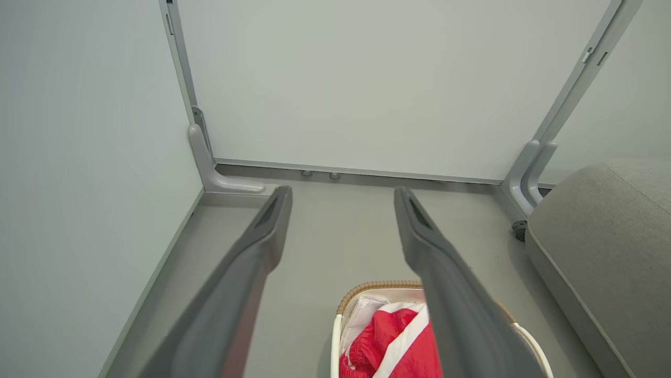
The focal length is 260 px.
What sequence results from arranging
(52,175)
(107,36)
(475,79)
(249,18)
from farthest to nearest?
(475,79) → (249,18) → (107,36) → (52,175)

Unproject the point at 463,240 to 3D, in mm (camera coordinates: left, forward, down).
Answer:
(-359, 722, 171)

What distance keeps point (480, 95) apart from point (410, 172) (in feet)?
0.94

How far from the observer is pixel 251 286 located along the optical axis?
0.225ft

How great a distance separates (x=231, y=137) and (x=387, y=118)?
1.416 ft

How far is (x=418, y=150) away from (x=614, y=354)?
579 mm

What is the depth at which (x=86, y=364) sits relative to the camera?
312 millimetres

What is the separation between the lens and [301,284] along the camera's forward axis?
57.0 centimetres

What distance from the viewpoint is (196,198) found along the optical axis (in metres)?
0.62

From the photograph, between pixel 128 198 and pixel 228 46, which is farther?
pixel 228 46

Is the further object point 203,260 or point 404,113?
point 404,113

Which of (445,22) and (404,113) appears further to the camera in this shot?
(404,113)

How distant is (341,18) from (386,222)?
0.53 m

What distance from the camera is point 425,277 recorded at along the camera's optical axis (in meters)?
0.08

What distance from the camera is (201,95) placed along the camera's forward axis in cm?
63.6

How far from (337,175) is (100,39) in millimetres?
668

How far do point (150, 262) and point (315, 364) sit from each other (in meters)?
0.35

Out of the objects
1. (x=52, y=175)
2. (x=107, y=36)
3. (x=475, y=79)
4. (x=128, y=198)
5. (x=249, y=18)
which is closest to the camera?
(x=52, y=175)

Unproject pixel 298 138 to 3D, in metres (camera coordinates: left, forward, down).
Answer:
(0.108, 0.721, -0.117)

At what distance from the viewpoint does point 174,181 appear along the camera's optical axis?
1.698ft

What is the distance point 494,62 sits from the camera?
61.0cm

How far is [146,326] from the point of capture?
0.47 m

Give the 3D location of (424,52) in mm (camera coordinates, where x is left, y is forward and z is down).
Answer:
(-206, 592, -297)
